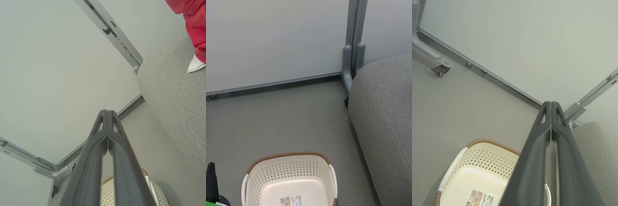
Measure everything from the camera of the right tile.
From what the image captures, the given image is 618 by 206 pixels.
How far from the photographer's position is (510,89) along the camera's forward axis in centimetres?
97.1

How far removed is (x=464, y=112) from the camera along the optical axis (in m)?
0.688

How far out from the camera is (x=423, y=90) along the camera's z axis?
655mm

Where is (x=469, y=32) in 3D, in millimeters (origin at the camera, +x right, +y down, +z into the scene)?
(-219, -346, 724)

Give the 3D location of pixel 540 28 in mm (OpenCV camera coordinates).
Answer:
(120, -357, 644)

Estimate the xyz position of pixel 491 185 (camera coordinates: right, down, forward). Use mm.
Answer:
(-82, 295, 535)

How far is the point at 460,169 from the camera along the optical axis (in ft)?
1.692

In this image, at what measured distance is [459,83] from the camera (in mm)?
778

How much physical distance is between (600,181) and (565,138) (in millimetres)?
517

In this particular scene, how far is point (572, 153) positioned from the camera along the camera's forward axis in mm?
59

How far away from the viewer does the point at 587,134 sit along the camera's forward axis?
1.961ft

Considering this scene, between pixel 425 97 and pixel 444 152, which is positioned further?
pixel 425 97

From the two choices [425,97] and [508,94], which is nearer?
[425,97]

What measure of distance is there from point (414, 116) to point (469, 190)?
1.061ft

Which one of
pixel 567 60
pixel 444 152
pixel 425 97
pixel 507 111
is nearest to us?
pixel 444 152

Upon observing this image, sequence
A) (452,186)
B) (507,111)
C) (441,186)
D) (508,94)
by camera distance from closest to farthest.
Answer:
(441,186), (452,186), (507,111), (508,94)

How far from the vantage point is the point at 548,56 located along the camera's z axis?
722mm

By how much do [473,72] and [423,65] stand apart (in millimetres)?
240

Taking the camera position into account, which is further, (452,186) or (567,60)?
(567,60)

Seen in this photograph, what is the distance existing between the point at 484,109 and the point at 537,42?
431 mm

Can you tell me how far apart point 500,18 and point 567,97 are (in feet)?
1.885

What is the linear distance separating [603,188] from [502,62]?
727 millimetres

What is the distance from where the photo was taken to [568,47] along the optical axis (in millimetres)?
672
